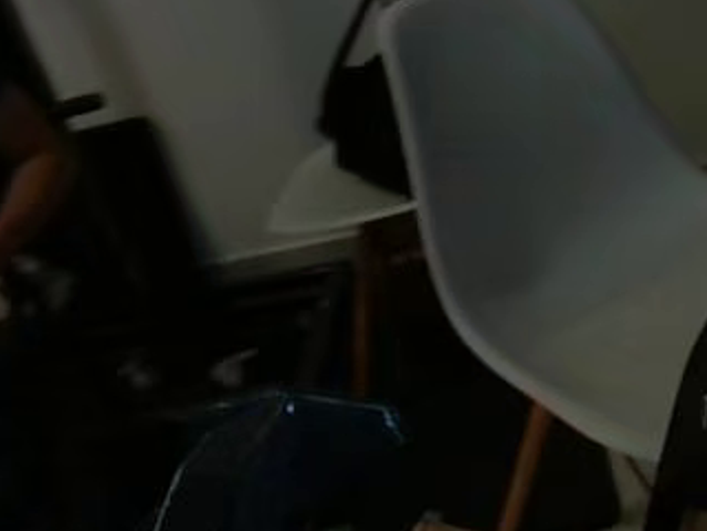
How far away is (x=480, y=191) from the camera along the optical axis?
3.043ft

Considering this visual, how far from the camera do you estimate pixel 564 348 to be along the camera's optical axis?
0.87m

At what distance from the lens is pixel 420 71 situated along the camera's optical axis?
907mm

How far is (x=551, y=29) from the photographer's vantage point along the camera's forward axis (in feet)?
3.16

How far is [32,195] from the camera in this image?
120.0cm

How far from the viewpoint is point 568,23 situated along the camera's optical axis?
3.186 feet

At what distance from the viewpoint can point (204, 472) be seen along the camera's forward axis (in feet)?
0.30

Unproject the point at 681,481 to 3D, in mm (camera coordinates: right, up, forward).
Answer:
(163, -107, 432)

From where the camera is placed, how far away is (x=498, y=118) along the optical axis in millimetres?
938

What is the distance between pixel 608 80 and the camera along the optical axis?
98.6 centimetres
